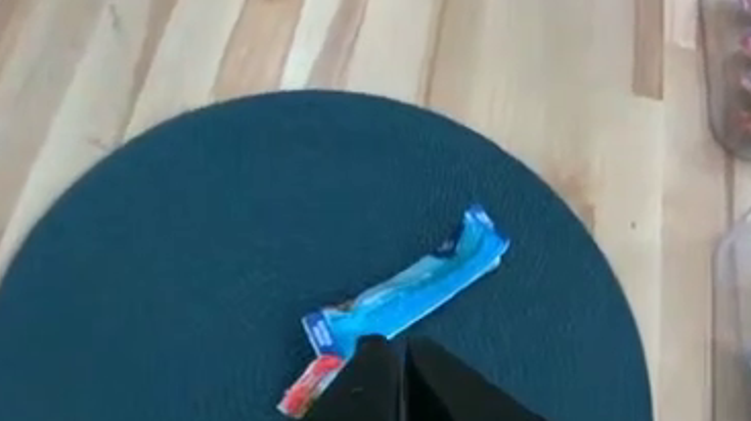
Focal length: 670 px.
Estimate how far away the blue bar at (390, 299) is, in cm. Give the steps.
Real span ≈ 12.7 cm
Edges: (314, 350), (496, 229)
Apparent span = √((496 - 314)² + (350 - 229)²) = 219 px
Depth = focal length · real span / apparent span = 670 · 12.7 / 219 = 38.9 cm
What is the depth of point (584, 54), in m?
0.48
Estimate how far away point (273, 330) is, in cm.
38.0
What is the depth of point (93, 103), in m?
0.43
